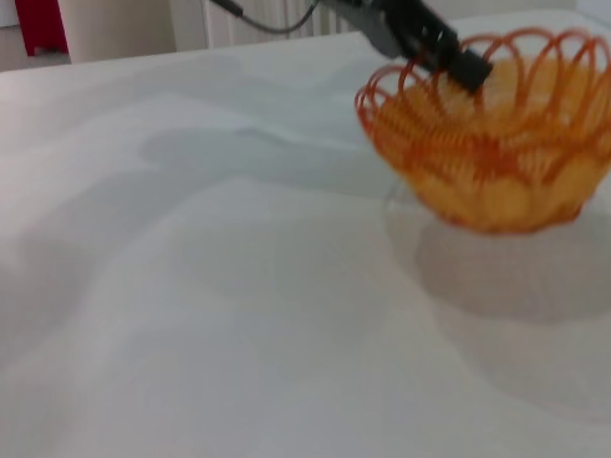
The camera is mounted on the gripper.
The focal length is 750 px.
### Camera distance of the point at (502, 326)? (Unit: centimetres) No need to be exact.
Around 34 cm.

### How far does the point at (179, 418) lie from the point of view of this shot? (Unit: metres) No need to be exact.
Around 0.31 m.

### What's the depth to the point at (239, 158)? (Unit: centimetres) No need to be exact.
Around 51 cm.

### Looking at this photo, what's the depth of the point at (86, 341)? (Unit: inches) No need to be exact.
Around 14 in.

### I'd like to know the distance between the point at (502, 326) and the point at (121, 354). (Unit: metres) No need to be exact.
Around 0.17 m.

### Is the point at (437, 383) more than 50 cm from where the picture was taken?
No.

